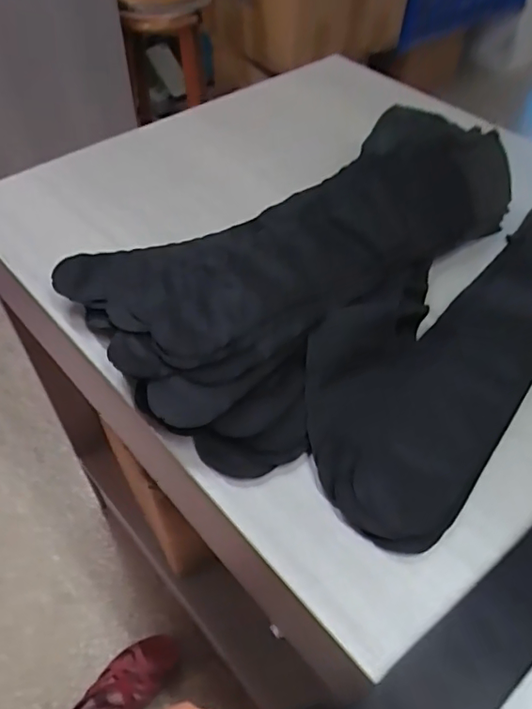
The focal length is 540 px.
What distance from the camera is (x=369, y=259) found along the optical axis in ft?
1.566

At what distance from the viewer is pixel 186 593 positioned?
81.3cm

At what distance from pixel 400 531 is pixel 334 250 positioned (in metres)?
0.240

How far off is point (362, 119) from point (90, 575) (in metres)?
0.923

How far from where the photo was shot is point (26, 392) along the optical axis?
50.36 inches

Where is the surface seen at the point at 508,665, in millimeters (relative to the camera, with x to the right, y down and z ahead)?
(136, 174, 304)

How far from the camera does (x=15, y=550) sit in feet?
3.493

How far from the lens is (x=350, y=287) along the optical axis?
45.5 centimetres

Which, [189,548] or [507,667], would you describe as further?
[189,548]

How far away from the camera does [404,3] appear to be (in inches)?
71.16

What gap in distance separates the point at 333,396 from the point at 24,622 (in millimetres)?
860

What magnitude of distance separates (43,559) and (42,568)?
0.064 feet

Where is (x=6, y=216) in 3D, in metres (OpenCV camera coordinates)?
(-0.279, -0.148, 0.584)

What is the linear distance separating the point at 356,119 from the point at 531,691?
680mm

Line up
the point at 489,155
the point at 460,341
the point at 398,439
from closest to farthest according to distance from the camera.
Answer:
1. the point at 398,439
2. the point at 460,341
3. the point at 489,155

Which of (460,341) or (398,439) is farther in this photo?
(460,341)

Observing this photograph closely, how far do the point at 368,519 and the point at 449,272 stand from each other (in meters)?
0.276

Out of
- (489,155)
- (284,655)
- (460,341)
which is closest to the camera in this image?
(460,341)

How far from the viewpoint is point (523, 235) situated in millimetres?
549

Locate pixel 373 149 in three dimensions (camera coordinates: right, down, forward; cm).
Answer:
(10.9, -20.7, 55.1)

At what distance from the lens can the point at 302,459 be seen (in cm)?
39.1

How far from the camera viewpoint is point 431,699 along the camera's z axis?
29.2cm

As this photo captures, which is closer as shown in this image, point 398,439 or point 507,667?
point 507,667
